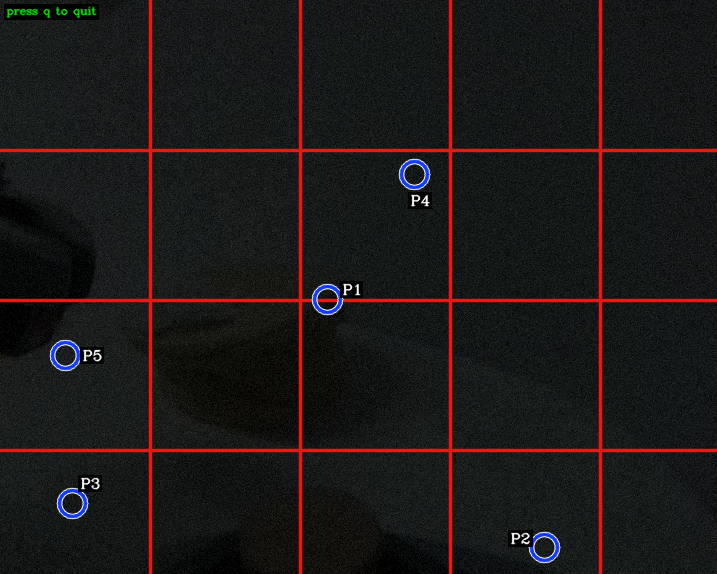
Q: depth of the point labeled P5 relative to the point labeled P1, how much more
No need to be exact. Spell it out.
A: Eighteen centimetres
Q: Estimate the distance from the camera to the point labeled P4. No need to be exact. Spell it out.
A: Forty-five centimetres
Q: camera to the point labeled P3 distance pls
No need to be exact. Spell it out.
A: Twenty-one centimetres
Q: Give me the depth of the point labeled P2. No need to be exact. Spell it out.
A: Seventeen centimetres
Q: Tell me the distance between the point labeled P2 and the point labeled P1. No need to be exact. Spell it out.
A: Twenty centimetres
